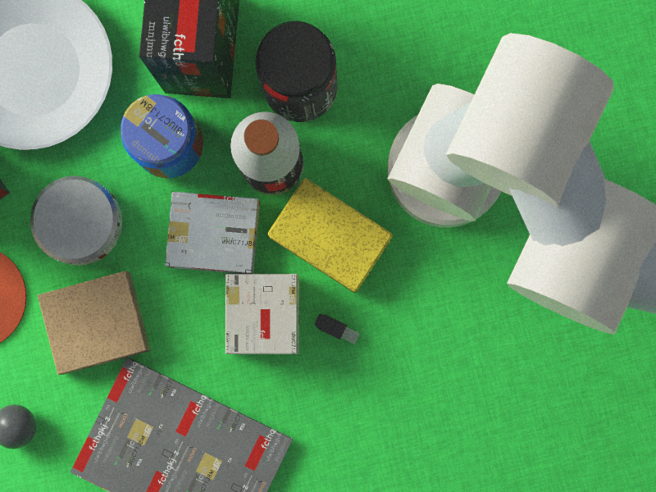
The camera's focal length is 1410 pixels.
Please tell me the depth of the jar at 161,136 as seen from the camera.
1.30m

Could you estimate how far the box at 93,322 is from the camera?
1.35m

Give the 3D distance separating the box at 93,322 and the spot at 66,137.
0.18m

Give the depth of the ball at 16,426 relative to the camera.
1.33m

